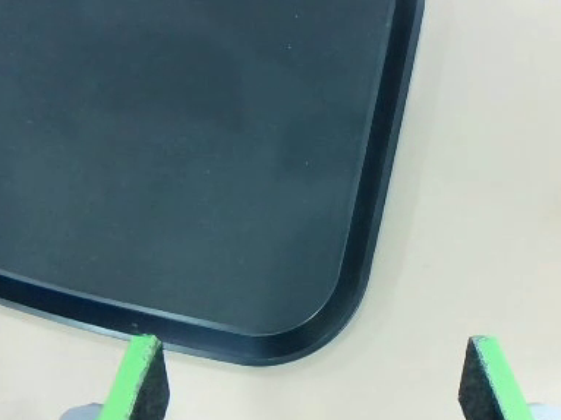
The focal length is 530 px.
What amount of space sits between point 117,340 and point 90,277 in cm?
4.1

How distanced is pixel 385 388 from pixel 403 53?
0.197 m

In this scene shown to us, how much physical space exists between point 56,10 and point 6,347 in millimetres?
209

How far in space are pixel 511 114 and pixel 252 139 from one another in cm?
15.4

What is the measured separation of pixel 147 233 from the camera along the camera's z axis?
0.955 feet

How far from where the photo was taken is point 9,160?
28.7cm

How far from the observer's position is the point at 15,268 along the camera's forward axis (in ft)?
0.960

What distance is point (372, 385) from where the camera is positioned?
0.998ft

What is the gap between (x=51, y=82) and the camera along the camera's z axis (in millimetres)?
284

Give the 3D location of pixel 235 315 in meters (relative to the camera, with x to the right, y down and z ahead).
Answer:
(-0.026, 0.059, 0.295)

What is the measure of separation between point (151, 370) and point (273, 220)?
0.572ft

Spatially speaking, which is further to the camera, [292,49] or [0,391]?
[0,391]

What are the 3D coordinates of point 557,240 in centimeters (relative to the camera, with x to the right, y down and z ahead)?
(17.1, 2.0, 29.8)

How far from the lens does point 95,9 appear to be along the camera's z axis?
281 millimetres

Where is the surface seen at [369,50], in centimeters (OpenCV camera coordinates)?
(4.9, -8.9, 28.4)

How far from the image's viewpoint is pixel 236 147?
0.288 metres

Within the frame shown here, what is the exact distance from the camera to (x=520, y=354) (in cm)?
30.4

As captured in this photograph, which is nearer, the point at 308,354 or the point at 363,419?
the point at 308,354

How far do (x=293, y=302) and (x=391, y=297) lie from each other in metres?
0.057

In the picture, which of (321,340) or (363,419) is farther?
(363,419)

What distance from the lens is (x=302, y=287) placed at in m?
0.294
